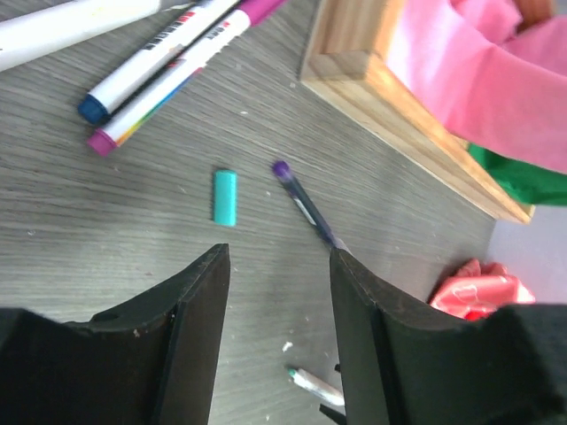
Q: How far does the teal cap @ 225,196 extend at its longest? Round it. Write numbers in words.
A: Three centimetres
Q: What's the distance from my viewpoint to the blue-ended pen @ 151,62? Round it. Write numbers in words.
A: Fifteen centimetres
Q: Compare the depth of the teal cap @ 225,196 and the magenta-ended pen @ 168,89; which is closer to the camera?
A: The magenta-ended pen
Q: Tell me how far it is between the purple pen @ 304,203 and the blue-ended pen @ 151,62. Round it. Write numbers in words.
A: Thirteen centimetres
Q: Need depth of the purple pen @ 304,203 from the camera. Round it. Write numbers in words.
A: Twenty-four centimetres
